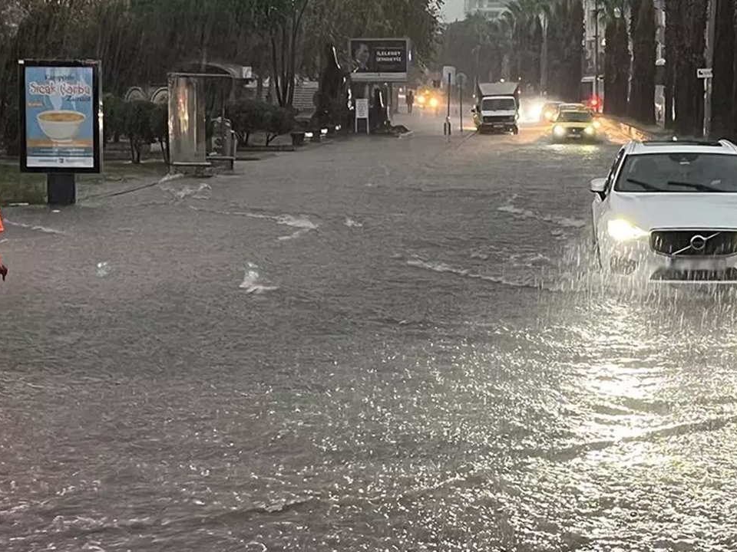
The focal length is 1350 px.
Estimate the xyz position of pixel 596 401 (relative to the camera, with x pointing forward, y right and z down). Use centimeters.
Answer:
(827, 140, 77)

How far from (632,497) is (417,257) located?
31.6 ft

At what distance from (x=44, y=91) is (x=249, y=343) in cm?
1349

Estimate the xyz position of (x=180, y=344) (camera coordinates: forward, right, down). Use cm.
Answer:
(1031, -144, 52)

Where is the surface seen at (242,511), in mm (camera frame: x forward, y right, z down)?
(6137, -571, 1073)

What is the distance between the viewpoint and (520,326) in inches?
437

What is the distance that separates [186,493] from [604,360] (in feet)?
13.4

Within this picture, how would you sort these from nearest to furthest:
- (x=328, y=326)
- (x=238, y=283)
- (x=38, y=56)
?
(x=328, y=326) → (x=238, y=283) → (x=38, y=56)

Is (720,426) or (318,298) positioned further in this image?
(318,298)

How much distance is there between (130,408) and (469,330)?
11.7 feet

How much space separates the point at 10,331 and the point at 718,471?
6210mm

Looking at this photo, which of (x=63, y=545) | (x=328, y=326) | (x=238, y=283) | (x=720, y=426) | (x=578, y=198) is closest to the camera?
(x=63, y=545)

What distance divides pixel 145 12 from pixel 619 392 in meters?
47.0

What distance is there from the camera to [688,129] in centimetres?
5054

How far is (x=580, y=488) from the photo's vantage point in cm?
644

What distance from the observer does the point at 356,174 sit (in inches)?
1267

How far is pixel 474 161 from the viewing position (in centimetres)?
3845

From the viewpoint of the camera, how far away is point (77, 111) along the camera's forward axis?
22.6 meters

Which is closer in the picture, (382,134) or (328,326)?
(328,326)

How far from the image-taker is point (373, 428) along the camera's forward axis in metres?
7.67

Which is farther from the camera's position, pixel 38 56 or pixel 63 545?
pixel 38 56

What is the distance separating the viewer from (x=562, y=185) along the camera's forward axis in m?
28.2

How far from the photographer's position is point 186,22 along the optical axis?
174 ft
